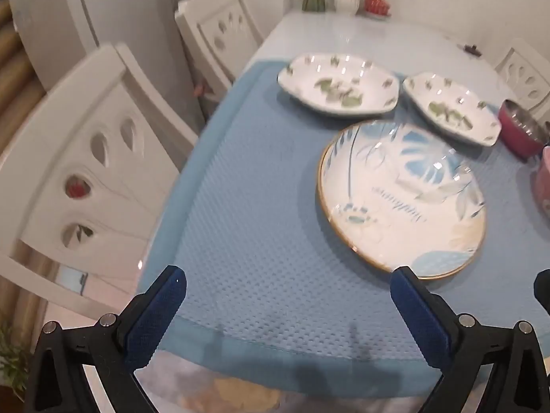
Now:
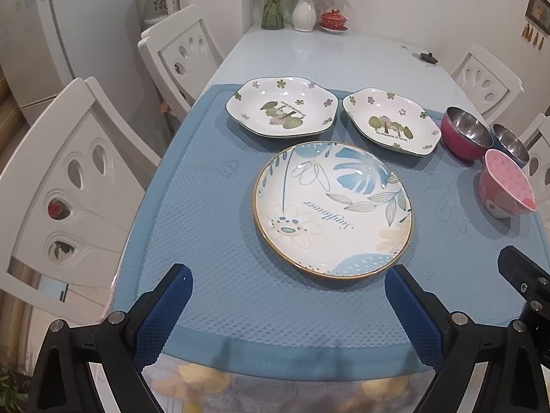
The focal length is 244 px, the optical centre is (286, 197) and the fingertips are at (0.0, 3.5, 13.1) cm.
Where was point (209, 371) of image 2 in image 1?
[252, 388]
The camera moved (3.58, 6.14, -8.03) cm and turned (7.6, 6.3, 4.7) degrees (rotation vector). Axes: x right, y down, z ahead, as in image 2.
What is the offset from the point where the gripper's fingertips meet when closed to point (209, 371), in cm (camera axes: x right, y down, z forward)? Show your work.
In image 1: (252, 388)
Lens distortion: too large to triangulate
Depth ≈ 18.7 cm
Right of the camera ≈ -7.7 cm
Down from the camera ≈ 17.3 cm
Offset = (right, down, depth) - fingertips = (-7.7, 17.3, 18.7) - (0.0, 3.5, 13.1) = (-7.7, 13.8, 5.6) cm
Between the fingers? no
